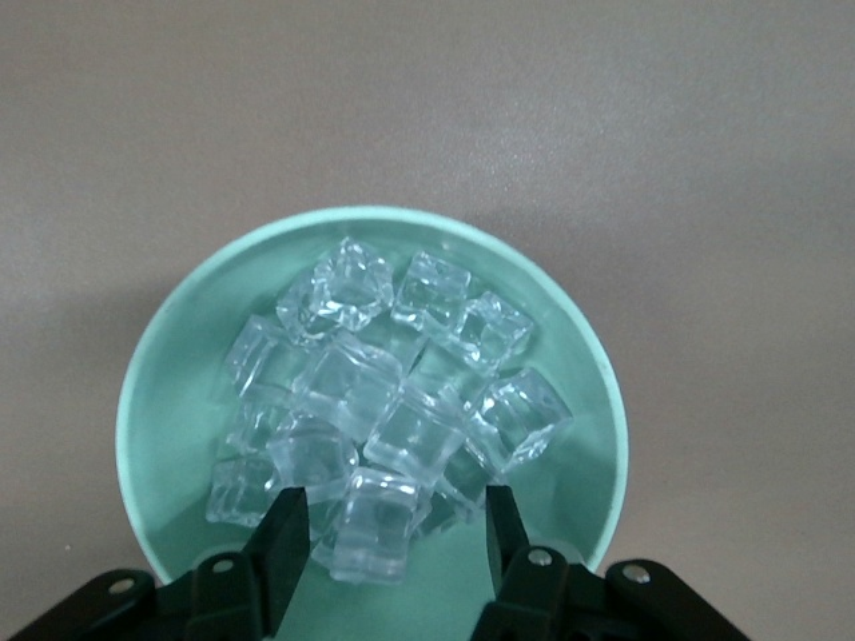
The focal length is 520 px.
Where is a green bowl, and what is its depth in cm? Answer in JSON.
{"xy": [174, 410], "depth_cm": 14.8}
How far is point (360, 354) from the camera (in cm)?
15.2
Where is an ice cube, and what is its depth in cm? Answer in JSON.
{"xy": [352, 279], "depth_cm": 14.8}
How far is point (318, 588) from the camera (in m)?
0.161
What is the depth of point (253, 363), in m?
0.158
